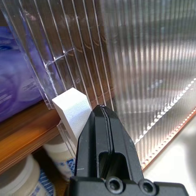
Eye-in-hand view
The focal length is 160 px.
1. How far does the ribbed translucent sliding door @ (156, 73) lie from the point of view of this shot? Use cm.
Around 17.4 centimeters.
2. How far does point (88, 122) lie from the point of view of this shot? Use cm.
Around 8.4 centimeters.
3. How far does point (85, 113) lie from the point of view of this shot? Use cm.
Around 9.8 centimeters.
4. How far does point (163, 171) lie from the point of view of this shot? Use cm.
Around 25.5 centimeters.
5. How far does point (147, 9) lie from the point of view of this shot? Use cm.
Around 13.7 centimeters.
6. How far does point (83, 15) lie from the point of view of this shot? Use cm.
Around 11.6 centimeters.
